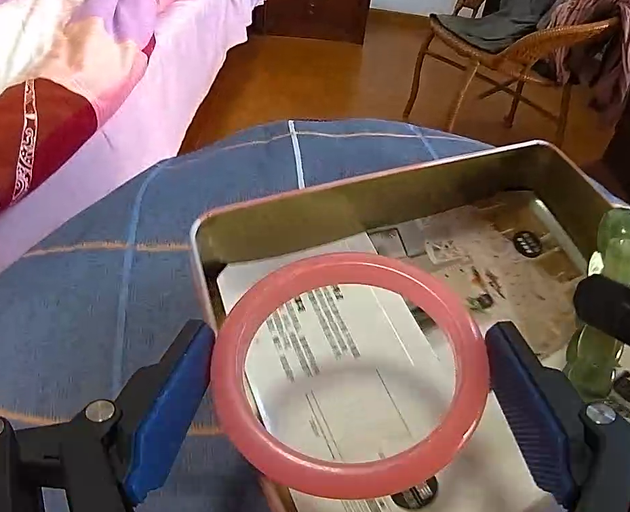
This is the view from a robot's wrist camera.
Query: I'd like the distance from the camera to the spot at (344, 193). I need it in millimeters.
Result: ~183 millimeters
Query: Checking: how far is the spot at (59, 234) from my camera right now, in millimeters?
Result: ~195 millimeters
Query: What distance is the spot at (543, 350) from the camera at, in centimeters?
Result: ~17.6 centimeters
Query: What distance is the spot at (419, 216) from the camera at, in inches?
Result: ~8.5 inches
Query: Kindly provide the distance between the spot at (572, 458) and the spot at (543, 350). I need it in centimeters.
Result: ~13.1 centimeters
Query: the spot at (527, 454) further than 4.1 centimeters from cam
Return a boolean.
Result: true
